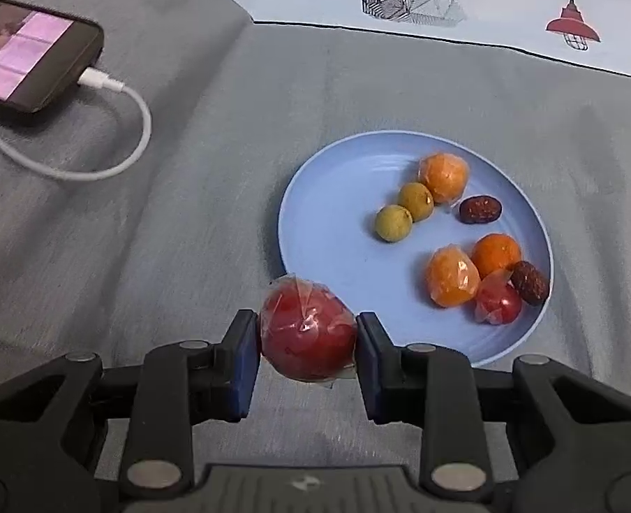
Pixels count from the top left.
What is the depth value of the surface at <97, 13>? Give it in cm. The camera is separated from the surface at <97, 13> by 26.6 centimetres.
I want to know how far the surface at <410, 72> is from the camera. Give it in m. The estimated depth of the surface at <410, 72> from the camera is 0.491 metres.
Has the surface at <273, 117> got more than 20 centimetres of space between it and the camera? yes
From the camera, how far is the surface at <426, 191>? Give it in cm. In this image, the depth of the surface at <426, 191> is roughly 37.1 centimetres.
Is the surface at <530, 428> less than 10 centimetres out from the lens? yes
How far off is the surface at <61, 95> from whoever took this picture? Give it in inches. Seen from the camera, the surface at <61, 95> lies at a depth of 8.4 inches.
